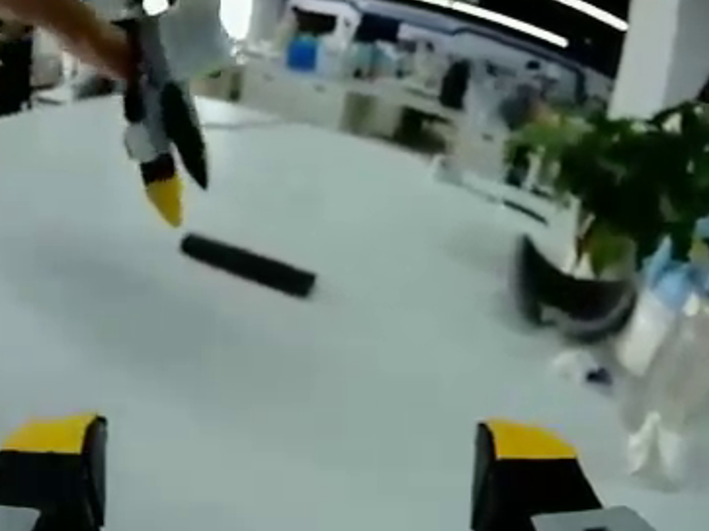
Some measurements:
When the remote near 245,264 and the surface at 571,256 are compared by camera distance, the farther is the surface at 571,256.
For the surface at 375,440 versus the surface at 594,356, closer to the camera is the surface at 375,440.
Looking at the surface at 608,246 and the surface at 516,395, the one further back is the surface at 608,246.
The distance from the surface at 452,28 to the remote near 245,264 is 5.233 m.
